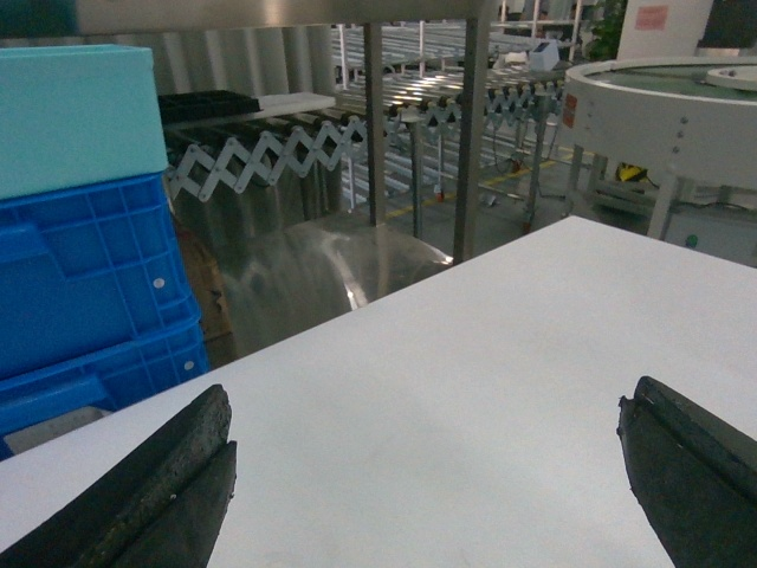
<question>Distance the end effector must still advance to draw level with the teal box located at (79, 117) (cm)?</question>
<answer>33.8</answer>
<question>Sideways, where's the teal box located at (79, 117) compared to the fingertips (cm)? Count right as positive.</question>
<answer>-25.9</answer>
